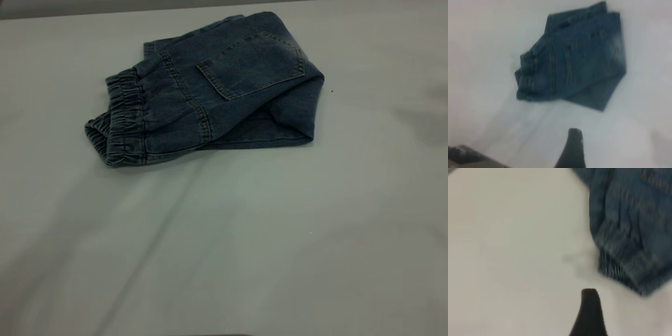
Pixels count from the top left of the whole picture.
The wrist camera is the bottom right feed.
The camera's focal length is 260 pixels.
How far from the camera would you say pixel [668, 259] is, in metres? Its depth is about 0.396 m.
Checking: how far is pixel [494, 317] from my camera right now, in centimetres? Looks like 45.4 cm.
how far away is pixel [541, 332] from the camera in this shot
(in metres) Estimated at 0.432 m.
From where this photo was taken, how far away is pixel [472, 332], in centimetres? It's roughly 46.0 cm from the lens.
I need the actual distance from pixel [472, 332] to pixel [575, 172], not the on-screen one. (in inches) My estimate is 13.0 in.
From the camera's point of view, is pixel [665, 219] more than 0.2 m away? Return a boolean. true
